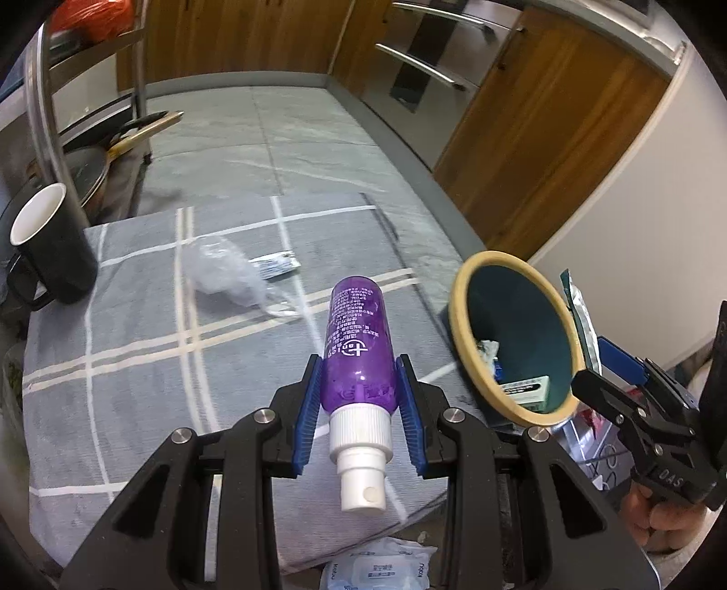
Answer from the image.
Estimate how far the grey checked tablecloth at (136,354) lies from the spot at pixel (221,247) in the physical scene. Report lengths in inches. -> 5.3
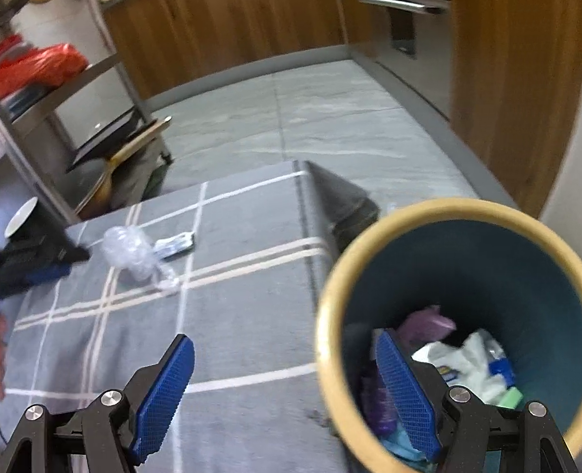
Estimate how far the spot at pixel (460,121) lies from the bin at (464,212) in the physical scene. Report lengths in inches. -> 18.4
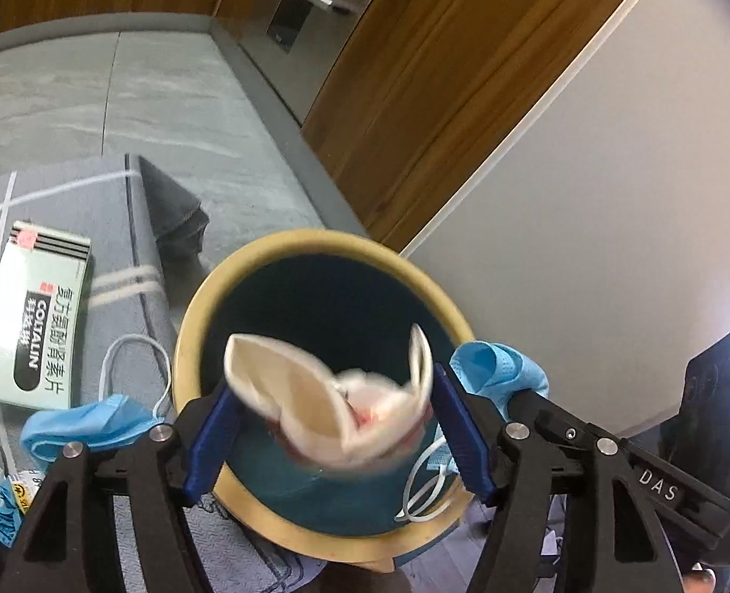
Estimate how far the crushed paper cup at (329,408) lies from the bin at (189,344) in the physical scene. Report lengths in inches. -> 4.8
